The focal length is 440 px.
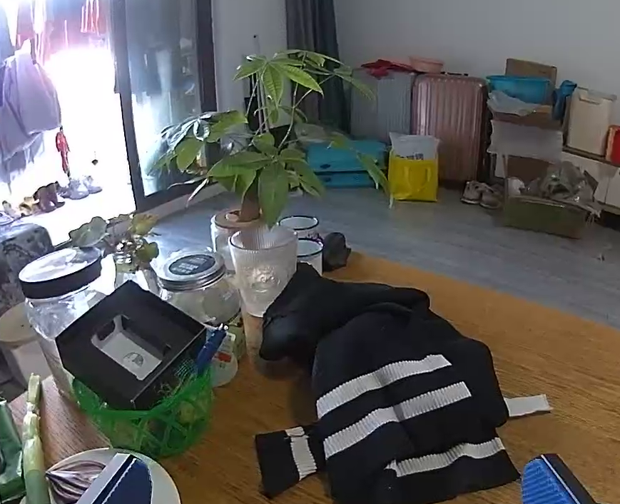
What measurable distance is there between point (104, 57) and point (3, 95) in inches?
21.11

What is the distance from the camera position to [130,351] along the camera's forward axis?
1.061ft

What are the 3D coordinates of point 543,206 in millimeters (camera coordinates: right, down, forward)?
(1040, -240, 1799)

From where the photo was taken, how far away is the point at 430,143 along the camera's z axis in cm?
216.2

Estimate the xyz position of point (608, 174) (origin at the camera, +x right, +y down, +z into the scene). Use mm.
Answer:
(1469, -456, 1831)

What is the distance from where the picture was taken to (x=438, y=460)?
1.011 ft

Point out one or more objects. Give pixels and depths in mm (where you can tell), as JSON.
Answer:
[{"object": "plate", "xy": [163, 495], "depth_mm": 275}, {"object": "potted plant", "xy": [262, 183]}, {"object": "green basket", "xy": [150, 417]}]

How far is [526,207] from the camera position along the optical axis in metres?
1.846

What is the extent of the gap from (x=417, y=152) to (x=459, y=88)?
0.466 metres

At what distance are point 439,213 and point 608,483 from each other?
188.3cm

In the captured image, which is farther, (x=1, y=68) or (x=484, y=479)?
(x=1, y=68)

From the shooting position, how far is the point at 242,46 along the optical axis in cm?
226.1

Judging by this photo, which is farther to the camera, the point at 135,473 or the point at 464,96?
the point at 464,96

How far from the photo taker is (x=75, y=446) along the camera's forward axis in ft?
1.126

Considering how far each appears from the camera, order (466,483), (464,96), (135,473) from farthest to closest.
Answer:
(464,96), (466,483), (135,473)

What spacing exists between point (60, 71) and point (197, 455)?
85.01 inches

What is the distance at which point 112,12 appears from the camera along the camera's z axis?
5.731ft

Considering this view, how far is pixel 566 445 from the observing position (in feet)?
1.016
